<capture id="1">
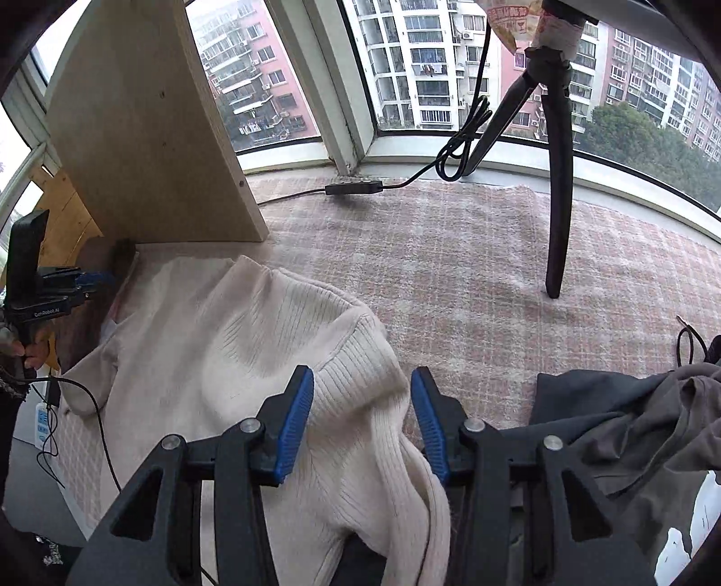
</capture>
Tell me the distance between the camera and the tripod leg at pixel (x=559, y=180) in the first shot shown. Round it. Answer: about 15 cm
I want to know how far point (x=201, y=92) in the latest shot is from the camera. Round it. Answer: about 16 cm
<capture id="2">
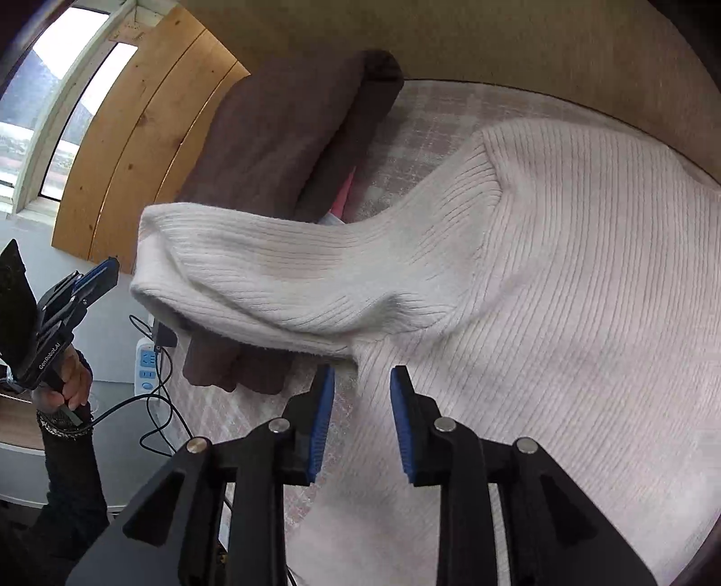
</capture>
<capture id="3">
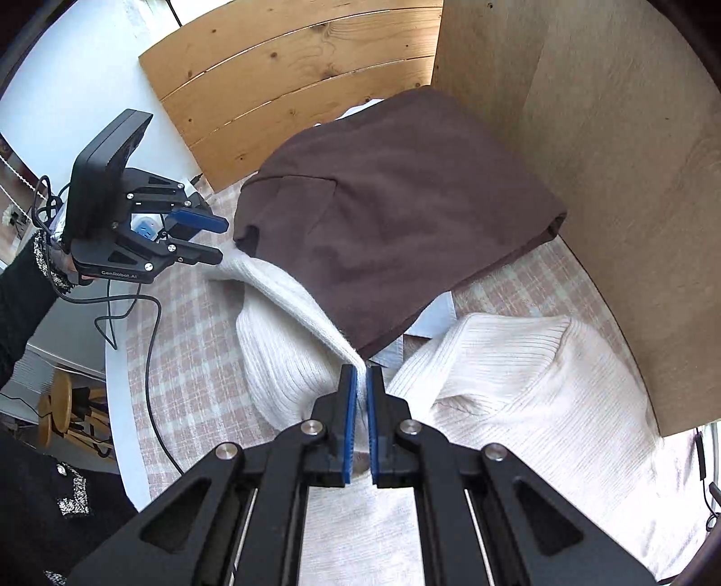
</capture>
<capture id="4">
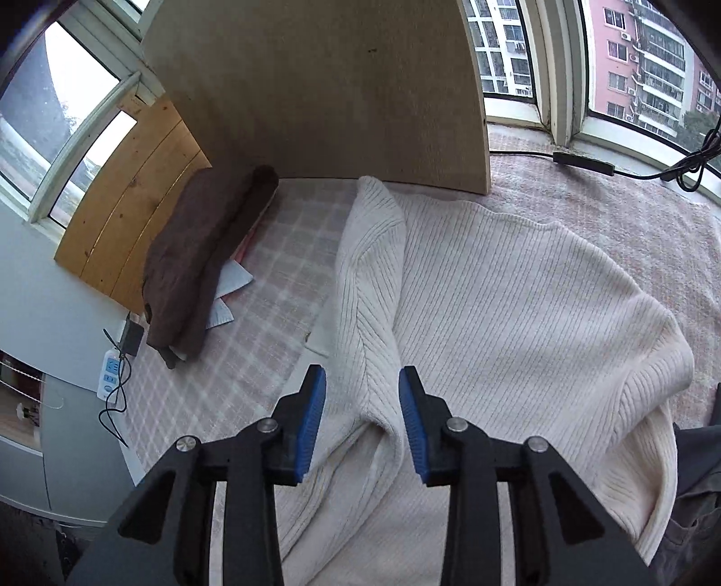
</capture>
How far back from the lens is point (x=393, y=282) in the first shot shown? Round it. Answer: about 24 cm
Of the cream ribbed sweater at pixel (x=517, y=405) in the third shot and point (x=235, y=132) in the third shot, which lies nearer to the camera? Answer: the cream ribbed sweater at pixel (x=517, y=405) in the third shot
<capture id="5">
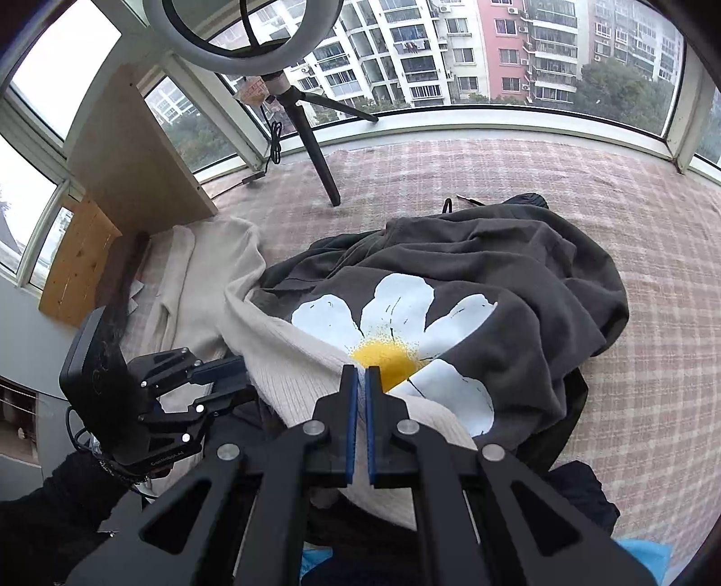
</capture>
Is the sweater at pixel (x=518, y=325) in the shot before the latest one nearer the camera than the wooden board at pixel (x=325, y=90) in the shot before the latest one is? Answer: yes
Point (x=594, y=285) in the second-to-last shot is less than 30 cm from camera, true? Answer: yes
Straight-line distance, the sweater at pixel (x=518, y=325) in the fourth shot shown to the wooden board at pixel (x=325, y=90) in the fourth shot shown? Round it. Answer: about 27 cm
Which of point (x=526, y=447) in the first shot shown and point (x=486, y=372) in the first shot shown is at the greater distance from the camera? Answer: point (x=486, y=372) in the first shot shown
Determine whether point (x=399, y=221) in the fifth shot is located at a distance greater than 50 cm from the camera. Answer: no
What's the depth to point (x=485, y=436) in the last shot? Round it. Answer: about 15 cm
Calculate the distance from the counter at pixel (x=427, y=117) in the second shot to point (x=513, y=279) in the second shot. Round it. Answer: about 14 cm
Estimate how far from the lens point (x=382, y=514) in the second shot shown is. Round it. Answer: about 14 cm
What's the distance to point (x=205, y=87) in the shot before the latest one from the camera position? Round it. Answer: about 26 cm
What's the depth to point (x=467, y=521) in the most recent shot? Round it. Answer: about 4 cm
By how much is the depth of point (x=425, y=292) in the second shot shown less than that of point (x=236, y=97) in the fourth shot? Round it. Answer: 11 cm
